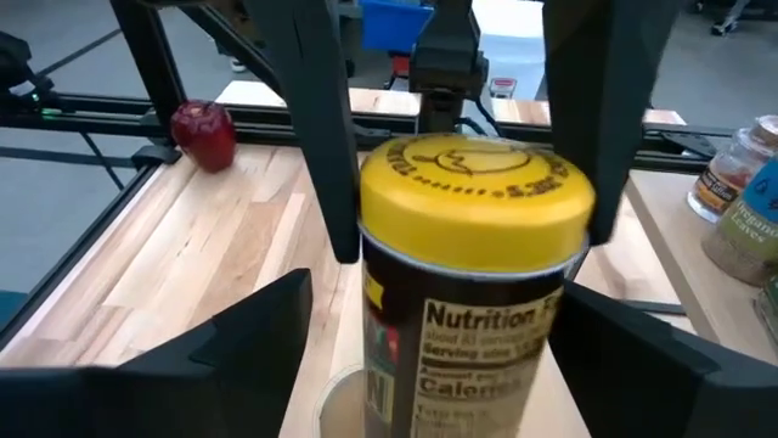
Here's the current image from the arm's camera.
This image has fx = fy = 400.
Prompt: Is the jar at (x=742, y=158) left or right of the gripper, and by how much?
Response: 19.2 centimetres to the right

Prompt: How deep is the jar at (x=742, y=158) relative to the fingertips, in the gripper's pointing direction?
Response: 12.9 centimetres

